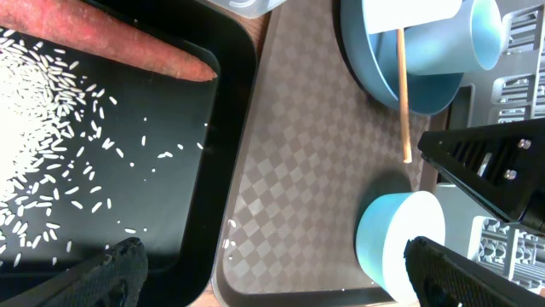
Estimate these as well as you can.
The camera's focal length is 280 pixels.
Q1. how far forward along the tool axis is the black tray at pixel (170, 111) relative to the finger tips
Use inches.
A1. Still 4.5 inches.

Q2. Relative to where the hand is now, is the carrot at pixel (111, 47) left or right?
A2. Left, that's it.

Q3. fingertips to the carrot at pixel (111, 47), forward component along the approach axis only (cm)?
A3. That'd be 9.4 centimeters.

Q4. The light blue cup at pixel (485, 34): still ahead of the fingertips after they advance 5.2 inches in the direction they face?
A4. yep

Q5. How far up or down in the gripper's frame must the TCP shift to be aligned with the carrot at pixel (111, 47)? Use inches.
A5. Shift 2.3 inches up.

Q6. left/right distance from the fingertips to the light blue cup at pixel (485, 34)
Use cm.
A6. Should be 22.6 centimeters right.

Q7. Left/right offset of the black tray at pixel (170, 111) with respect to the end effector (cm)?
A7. It's 7.1 centimeters left.

